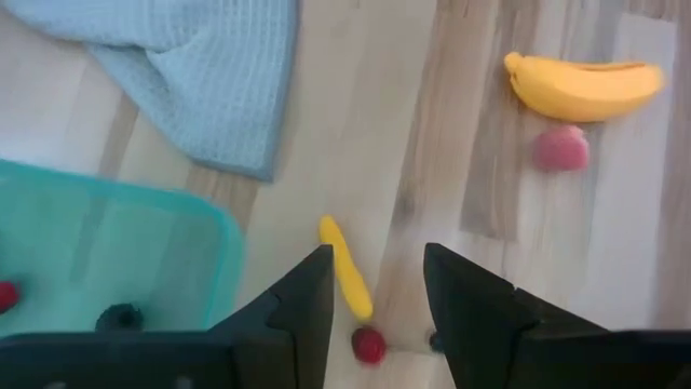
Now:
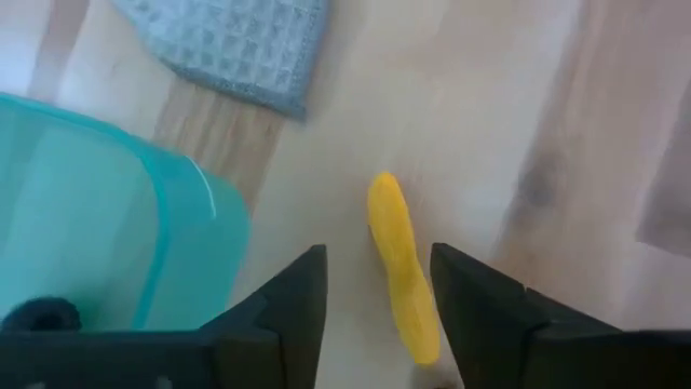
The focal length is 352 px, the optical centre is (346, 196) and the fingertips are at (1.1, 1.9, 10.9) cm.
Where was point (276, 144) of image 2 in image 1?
[256, 199]
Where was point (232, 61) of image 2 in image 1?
[229, 153]
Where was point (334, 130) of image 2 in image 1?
[289, 189]
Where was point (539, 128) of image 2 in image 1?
[402, 174]
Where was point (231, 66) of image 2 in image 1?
[228, 156]
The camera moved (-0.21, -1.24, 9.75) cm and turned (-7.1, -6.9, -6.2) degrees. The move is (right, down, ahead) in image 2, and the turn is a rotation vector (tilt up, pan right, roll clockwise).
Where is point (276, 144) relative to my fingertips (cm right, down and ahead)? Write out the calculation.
Match in image 1: (256, 199)
Lens distortion: small
Without the rotation = (256, 199) rotated by (7.1, 6.9, 6.2) degrees = (302, 148)
Shift in x = 302 − 276 = 26 px
Pixels from centre = 302 − 346 = -44 px
Depth = (focal length × move right − pixels from centre × move ahead) / shift = (352 × (-0.21) − (-44) × 9.75) / 26 = (-73.92 − (-429)) / 26 = 355.08 / 26 = 13.7 cm
Right of the camera = (x − centre x) × depth / focal length = (276 − 346) × 13.7 / 352 = -2.7 cm
Down from the camera = (y − centre y) × depth / focal length = (144 − 196) × 13.7 / 352 = -2.0 cm
Offset = (right, down, depth) − fingertips = (-2.7, -2.0, 13.7) − (1.1, 1.9, 10.9) = (-3.8, -3.9, 2.8) cm
Between the fingers? no
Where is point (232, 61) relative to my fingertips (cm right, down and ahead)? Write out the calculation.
Match in image 1: (229, 153)
Lens distortion: small
Without the rotation = (229, 153) rotated by (7.1, 6.9, 6.2) degrees = (280, 100)
Shift in x = 280 − 232 = 48 px
Pixels from centre = 280 − 346 = -66 px
Depth = (focal length × move right − pixels from centre × move ahead) / shift = (352 × (-0.21) − (-66) × 9.75) / 48 = (-73.92 − (-643.5)) / 48 = 569.58 / 48 = 11.9 cm
Right of the camera = (x − centre x) × depth / focal length = (232 − 346) × 11.9 / 352 = -3.9 cm
Down from the camera = (y − centre y) × depth / focal length = (61 − 196) × 11.9 / 352 = -4.6 cm
Offset = (right, down, depth) − fingertips = (-3.9, -4.6, 11.9) − (1.1, 1.9, 10.9) = (-5.0, -6.5, 1.0) cm
Between the fingers? no
